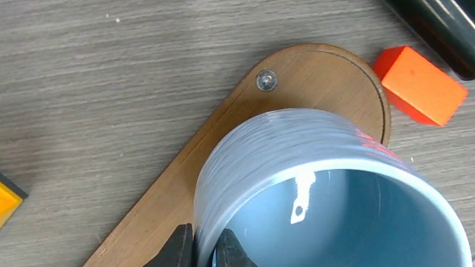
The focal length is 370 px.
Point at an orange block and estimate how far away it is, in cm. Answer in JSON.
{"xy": [428, 95], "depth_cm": 21.8}
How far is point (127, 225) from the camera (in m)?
0.231
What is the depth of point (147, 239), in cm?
23.4
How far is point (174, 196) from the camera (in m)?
0.226
